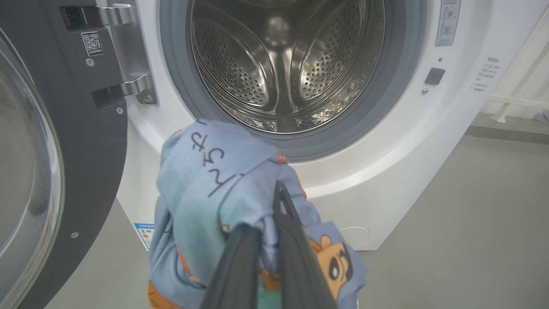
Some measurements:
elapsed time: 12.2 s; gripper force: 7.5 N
At what distance from the camera does the point at (145,101) appear?
=> 261 mm
Tell me the distance from the camera to the point at (360,196).
=> 354 mm
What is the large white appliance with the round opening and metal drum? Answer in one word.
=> Washer
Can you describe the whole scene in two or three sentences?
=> A white front-loading washing machine stands on a grey floor with its round door swung open to the left, showing an empty-looking metal drum. In front of it, dark gripper fingers hold a bunched-up light blue cloth item with dark lettering and orange cartoon figures.
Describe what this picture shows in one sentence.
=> A gripper holds a light blue garment with cartoon prints in front of an open front-loading washing machine.
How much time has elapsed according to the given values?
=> 12.2 s
What's the distance to the white washing machine at (385,171) from the camera position?
=> 328 mm
Out of the point at (142,77) and the point at (184,113), which is closer in?
=> the point at (142,77)
